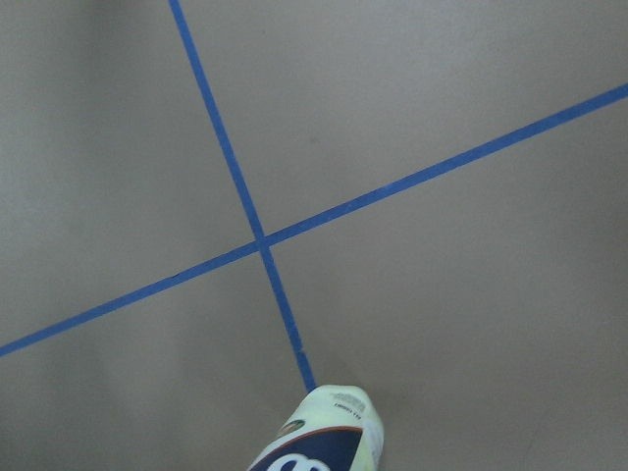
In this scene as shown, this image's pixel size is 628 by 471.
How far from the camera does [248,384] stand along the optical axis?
42.1 centimetres

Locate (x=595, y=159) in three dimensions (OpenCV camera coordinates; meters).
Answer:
(0.227, -0.060, 0.364)

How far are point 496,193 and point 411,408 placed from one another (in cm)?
19.6

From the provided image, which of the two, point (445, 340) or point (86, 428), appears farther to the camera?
point (86, 428)

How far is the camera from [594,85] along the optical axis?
0.367 meters

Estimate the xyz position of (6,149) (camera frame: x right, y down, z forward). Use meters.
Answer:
(-0.339, -0.093, 0.497)

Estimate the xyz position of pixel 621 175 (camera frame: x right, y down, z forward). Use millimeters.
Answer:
(245, -47, 359)

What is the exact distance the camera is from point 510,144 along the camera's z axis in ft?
1.245

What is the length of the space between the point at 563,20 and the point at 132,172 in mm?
417

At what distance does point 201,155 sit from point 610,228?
363mm

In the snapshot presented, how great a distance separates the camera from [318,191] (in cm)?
41.5

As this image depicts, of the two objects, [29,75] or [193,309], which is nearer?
[193,309]

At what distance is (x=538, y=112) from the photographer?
376mm

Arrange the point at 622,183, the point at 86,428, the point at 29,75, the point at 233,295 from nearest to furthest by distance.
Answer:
the point at 622,183, the point at 233,295, the point at 86,428, the point at 29,75

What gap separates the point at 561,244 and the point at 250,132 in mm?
290

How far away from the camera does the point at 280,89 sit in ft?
1.405

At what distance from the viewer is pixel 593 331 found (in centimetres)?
35.8

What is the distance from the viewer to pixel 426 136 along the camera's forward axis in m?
0.395

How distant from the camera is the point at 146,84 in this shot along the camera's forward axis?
46.0cm

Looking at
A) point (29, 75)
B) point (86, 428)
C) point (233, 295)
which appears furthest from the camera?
point (29, 75)

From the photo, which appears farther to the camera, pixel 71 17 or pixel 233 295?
pixel 71 17

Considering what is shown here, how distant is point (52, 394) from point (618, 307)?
53.6 centimetres

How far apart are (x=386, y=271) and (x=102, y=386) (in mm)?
308
